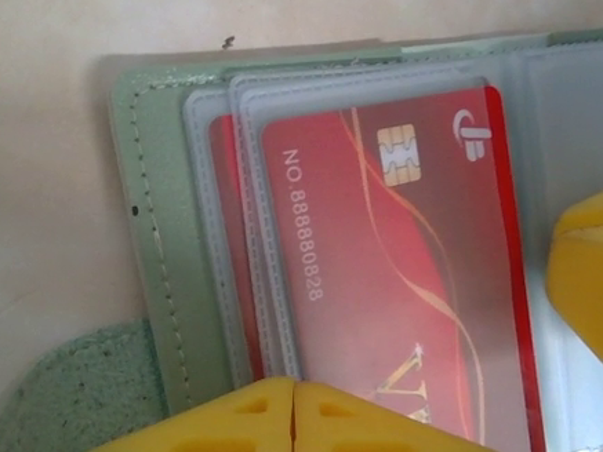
Moving forward 0.3 inches along where it's aimed, does the hand stay short of the red credit card seen at [396, 272]? (yes/no) Yes
Do the fingers need to come up or go down in the wrist cam's view to aim at the red credit card seen at [396, 272]? Up
What left-right shift would put the TCP in line with the holder seen at [156, 190]? A rough figure will do. Spell it out. Left one inch
